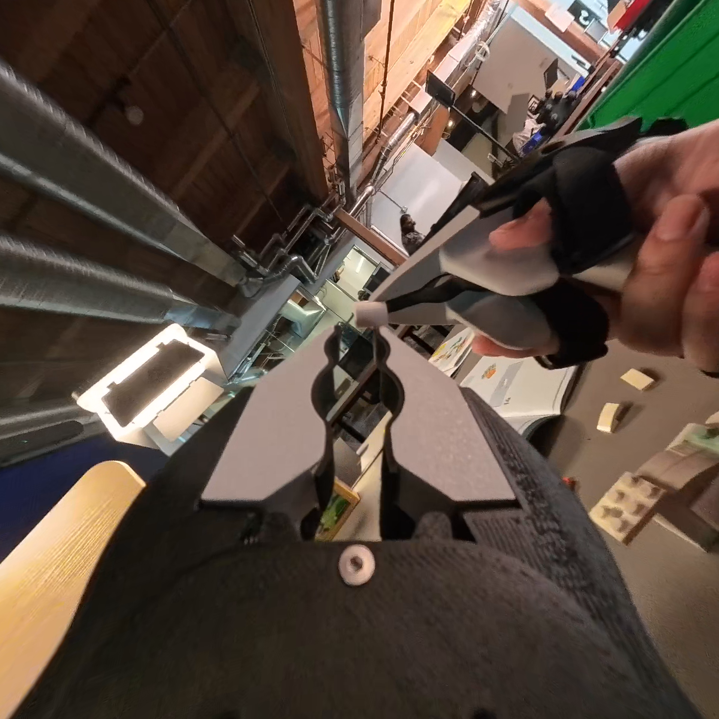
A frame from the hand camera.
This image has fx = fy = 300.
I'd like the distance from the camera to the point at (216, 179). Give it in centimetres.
approx. 354.6 centimetres
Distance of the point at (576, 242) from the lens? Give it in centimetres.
approx. 11.2 centimetres
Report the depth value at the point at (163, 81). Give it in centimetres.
approx. 243.7 centimetres
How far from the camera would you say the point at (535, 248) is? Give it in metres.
approx. 0.123 metres
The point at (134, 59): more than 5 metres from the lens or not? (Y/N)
N
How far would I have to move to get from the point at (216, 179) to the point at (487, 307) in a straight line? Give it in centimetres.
approx. 435.6 centimetres
